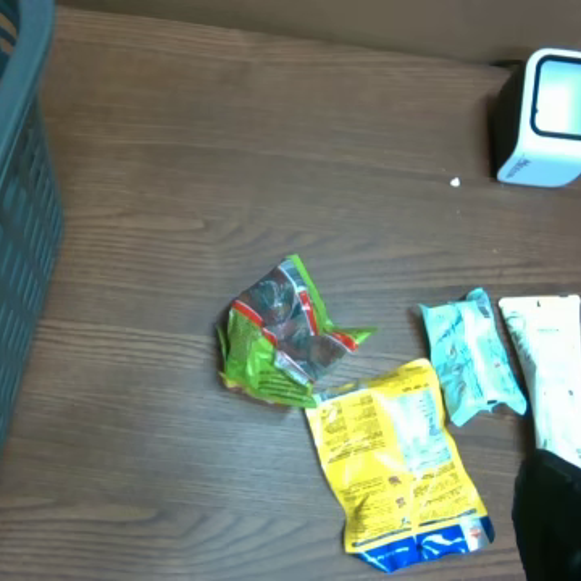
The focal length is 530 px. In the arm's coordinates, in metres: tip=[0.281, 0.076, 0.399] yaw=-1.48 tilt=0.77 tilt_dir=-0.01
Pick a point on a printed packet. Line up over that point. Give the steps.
Printed packet: at (284, 344)
Spot straight below the gripper: (184, 460)
Offset right in the picture ~ 0.086 m
Offset up in the picture ~ 0.102 m
Picture right, in the arm's axes = (cos(yaw), sin(yaw)) = (cos(-1.48), sin(-1.48)) = (0.091, -0.996)
Picture up, in the arm's axes = (-sin(yaw), cos(yaw)) = (0.996, 0.091)
Move = offset right * picture right + offset up * picture up = 0.086 * (0.091, -0.996) + 0.102 * (0.996, 0.091) = (0.109, -0.076) m
Goal = tip + move = (0.281, 0.076) + (0.109, -0.076) = (0.390, 0.000) m
Distance to move = sqrt(0.109**2 + (-0.076)**2) = 0.133 m
Lined up before moving (within 0.02 m)? 0.133 >= 0.02, so no
